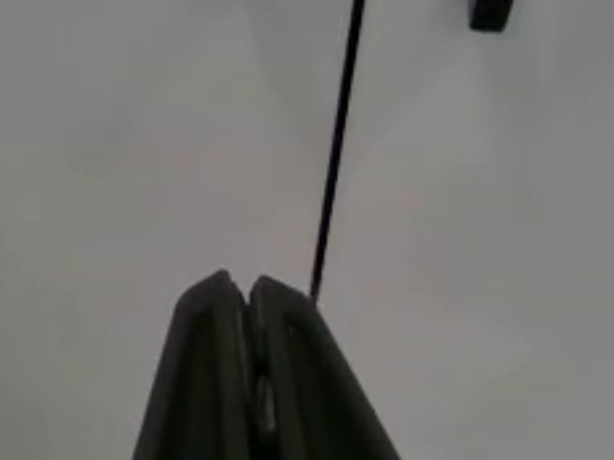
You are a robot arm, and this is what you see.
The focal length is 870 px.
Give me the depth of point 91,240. approx. 35.6 centimetres
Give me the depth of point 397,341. approx. 36.5 centimetres
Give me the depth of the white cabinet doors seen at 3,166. approx. 33.1 centimetres
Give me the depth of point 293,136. approx. 30.4 centimetres
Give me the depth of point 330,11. approx. 27.0 centimetres
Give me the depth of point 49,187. approx. 33.6 centimetres
